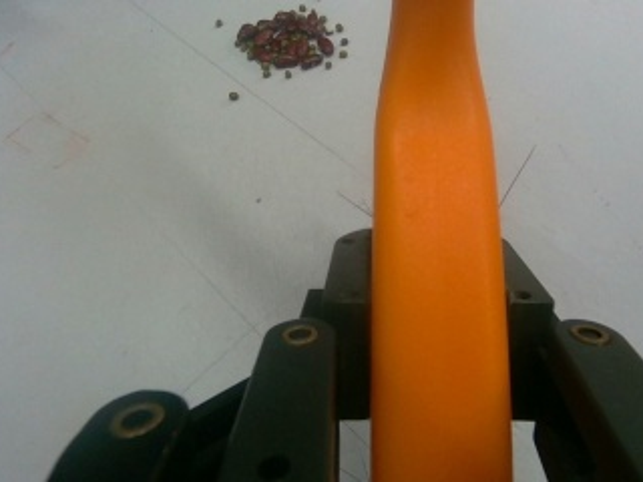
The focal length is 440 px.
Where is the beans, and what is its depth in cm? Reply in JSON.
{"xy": [286, 41], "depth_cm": 27.7}
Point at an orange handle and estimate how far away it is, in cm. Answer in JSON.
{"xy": [441, 250], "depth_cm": 7.6}
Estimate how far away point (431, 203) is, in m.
0.079
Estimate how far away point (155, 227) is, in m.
0.215
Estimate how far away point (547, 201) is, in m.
0.223
